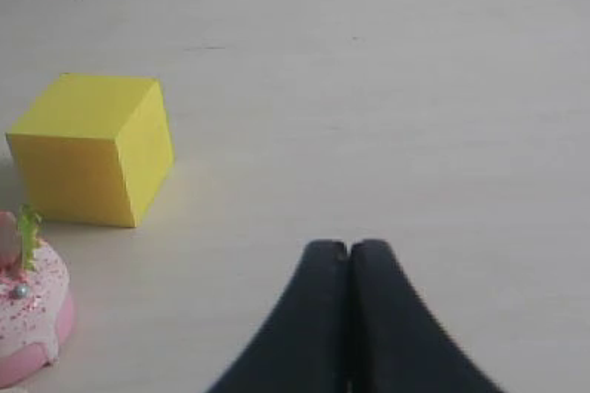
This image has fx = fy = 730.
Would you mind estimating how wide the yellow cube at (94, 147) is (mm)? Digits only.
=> 88
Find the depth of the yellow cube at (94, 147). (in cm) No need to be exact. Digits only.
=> 36
